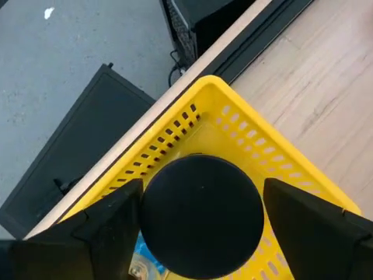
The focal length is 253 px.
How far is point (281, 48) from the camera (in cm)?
18.5
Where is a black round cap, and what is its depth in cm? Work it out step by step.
Position in the image: (200, 213)
Opposite edges: (158, 173), (246, 261)
Span in the image = √((246 - 158)² + (261 - 173)²) = 124 px
Actual span ≈ 4.2 cm
Depth = focal length × actual span / span in the image = 253 × 4.2 / 124 = 8.6 cm
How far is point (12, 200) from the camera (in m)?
0.573
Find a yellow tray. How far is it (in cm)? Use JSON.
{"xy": [254, 133], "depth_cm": 14.0}
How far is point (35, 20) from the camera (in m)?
1.097
